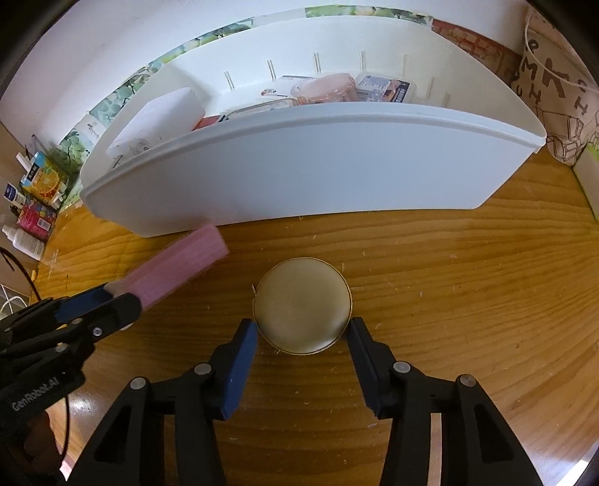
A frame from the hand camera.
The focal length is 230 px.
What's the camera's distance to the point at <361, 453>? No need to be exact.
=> 10 centimeters
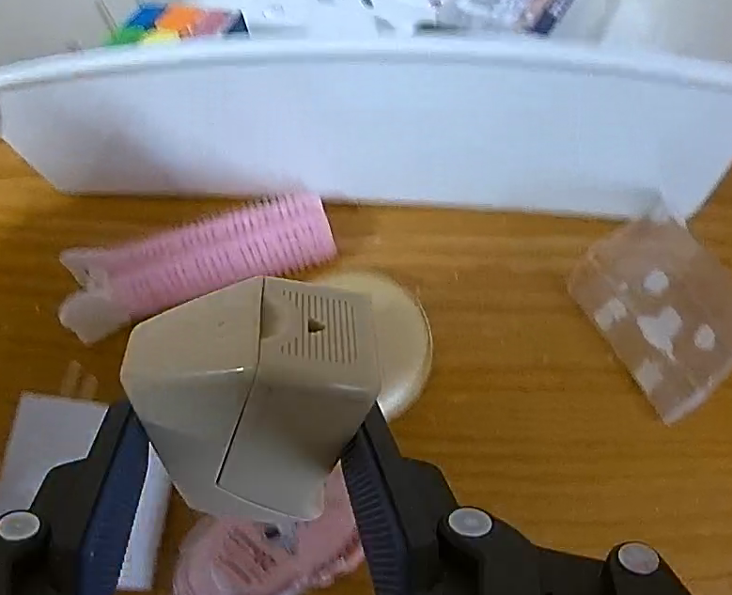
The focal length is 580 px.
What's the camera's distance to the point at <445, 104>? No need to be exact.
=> 17 centimeters
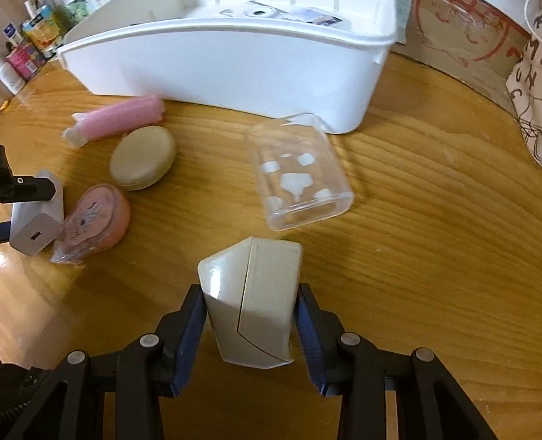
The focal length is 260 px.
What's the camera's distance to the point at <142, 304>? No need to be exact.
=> 14 centimeters
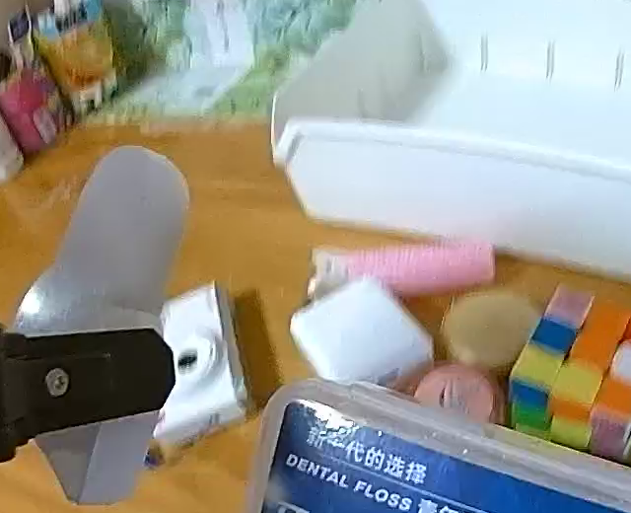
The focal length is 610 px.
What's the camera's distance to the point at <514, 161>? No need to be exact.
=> 29 centimeters
